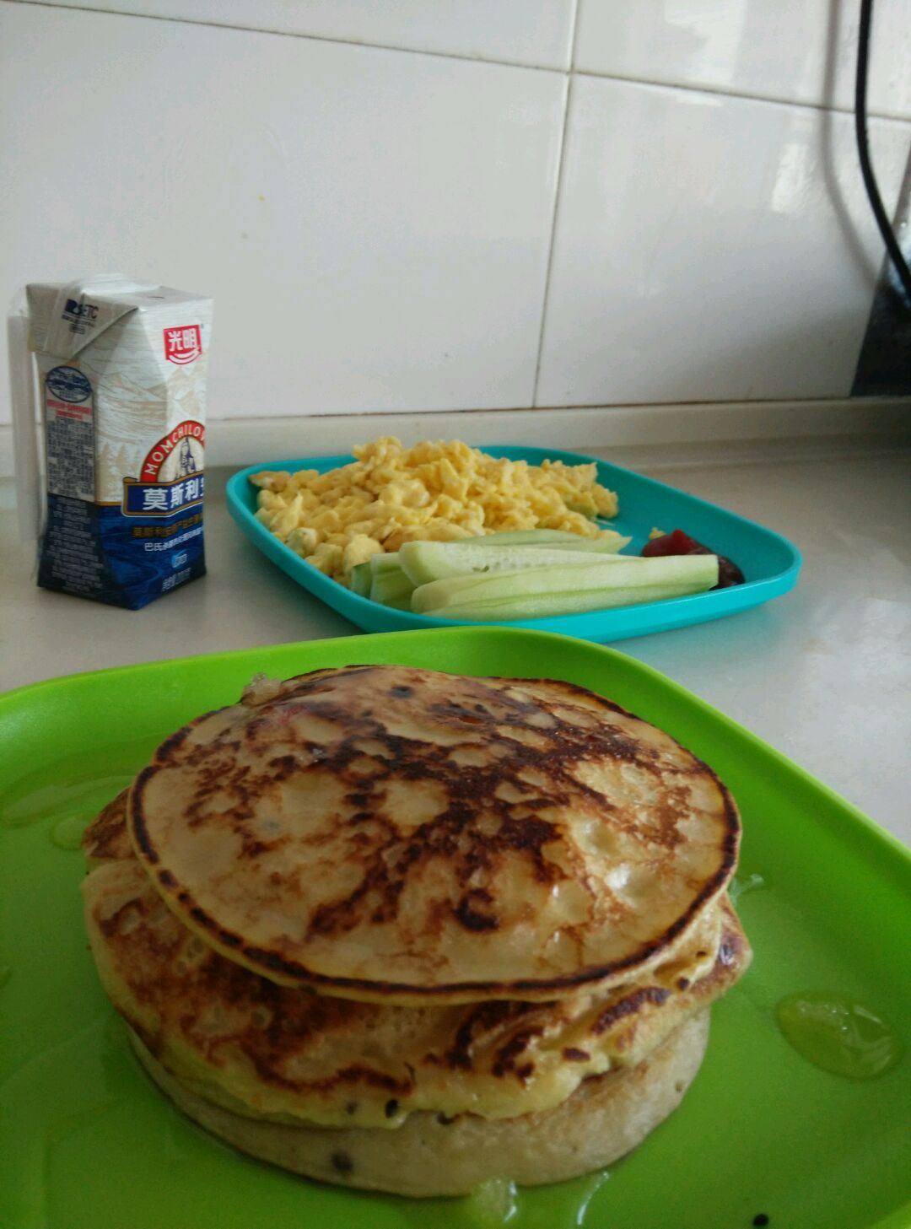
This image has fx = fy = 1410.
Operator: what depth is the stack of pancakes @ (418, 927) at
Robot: ~29.4 centimetres
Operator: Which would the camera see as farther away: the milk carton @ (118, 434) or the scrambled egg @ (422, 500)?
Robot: the scrambled egg
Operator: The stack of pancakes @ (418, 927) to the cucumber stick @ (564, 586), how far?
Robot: ~19.4 centimetres
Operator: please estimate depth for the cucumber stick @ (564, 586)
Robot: ~46.7 centimetres
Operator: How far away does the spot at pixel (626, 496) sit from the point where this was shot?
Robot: ~60.2 centimetres
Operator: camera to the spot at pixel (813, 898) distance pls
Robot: ~34.4 centimetres
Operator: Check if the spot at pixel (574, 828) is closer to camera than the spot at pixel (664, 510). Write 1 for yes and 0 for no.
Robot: 1
